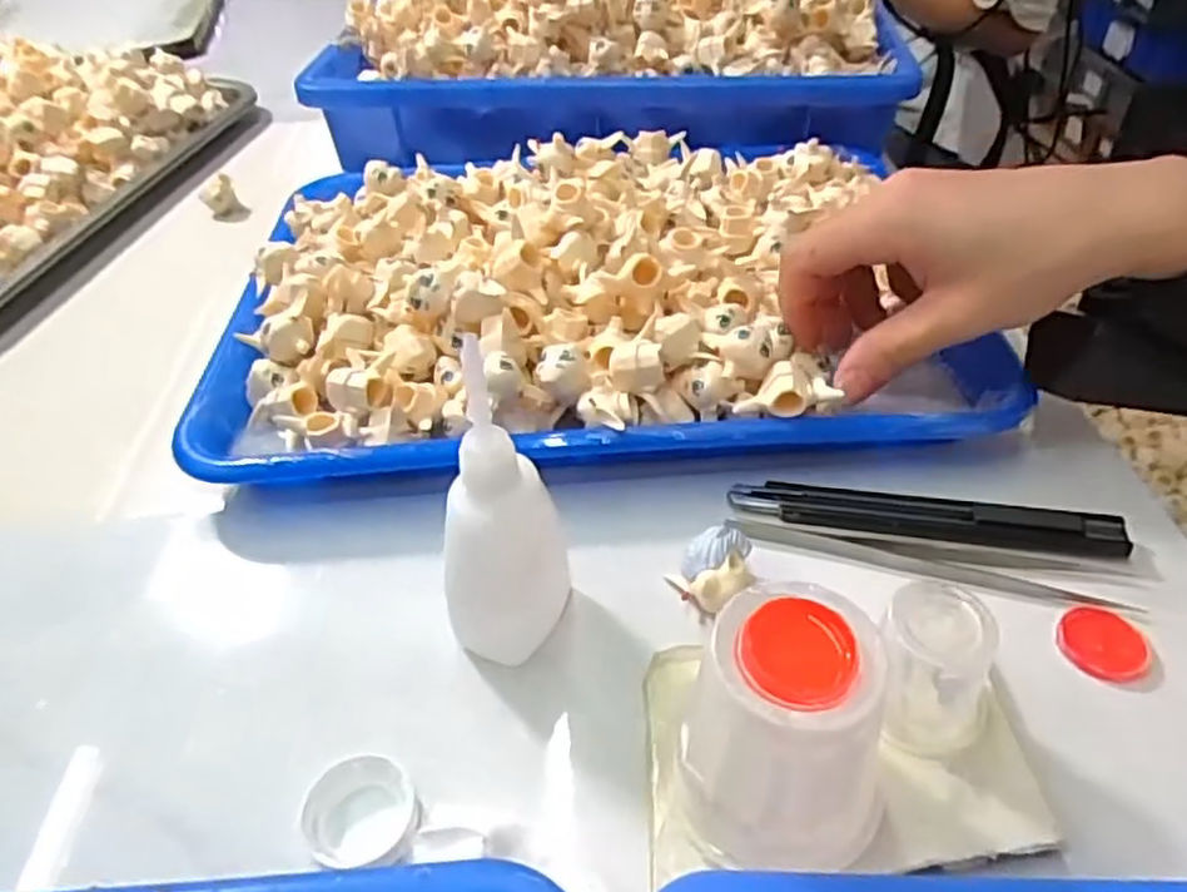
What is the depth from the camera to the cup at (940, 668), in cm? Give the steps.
Edge pixels: (940, 581), (940, 756)
Real size across the line of sight ≈ 4.8 cm
Size in pixels = 756 - 581 = 175 px
Focal length ≈ 820 px
Depth = focal length × real size / size in pixels = 820 × 4.8 / 175 = 22.5 cm
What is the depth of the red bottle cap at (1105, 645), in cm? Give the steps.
Edge pixels: (1060, 617), (1149, 673)
Real size across the line of sight ≈ 3.3 cm
Size in pixels = √((1149 - 1060)² + (673 - 617)²) = 105 px
Depth = focal length × real size / size in pixels = 820 × 3.3 / 105 = 25.8 cm
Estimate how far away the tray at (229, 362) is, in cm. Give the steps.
Edge pixels: (180, 414), (1021, 362)
Real size across the line of sight ≈ 39.0 cm
Size in pixels = √((1021 - 180)² + (414 - 362)²) = 843 px
Depth = focal length × real size / size in pixels = 820 × 39.0 / 843 = 37.9 cm
